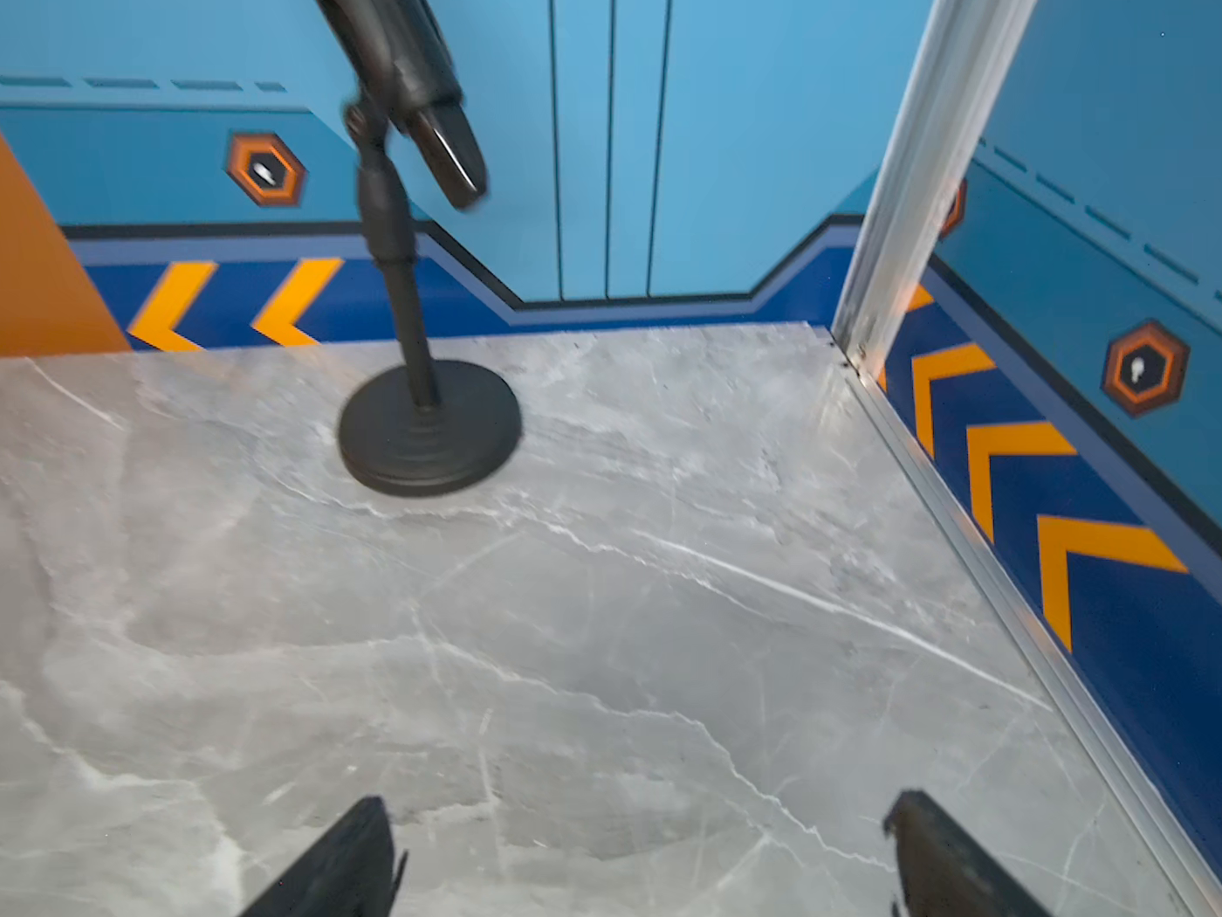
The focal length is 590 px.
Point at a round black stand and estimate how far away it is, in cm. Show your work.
Pixel: (415, 452)
Opposite edges: (339, 445), (520, 412)
Apparent size = √((520 − 339)² + (445 − 412)²) = 184 px
Actual size ≈ 11.2 cm
Distance from the camera = focal length × actual size / apparent size = 590 × 11.2 / 184 = 35.9 cm
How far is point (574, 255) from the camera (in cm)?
46.1
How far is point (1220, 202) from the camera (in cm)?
27.4
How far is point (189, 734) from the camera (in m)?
0.257
